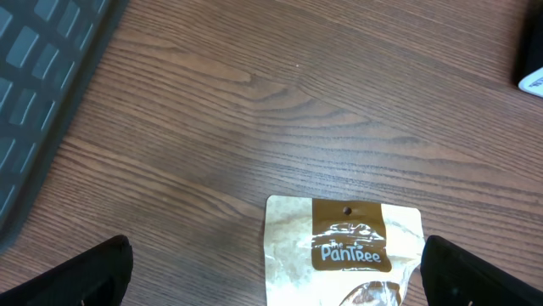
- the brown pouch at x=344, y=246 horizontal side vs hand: Right
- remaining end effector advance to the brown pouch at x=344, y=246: 11 centimetres
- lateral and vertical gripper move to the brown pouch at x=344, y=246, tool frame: Right 6 centimetres / down 11 centimetres
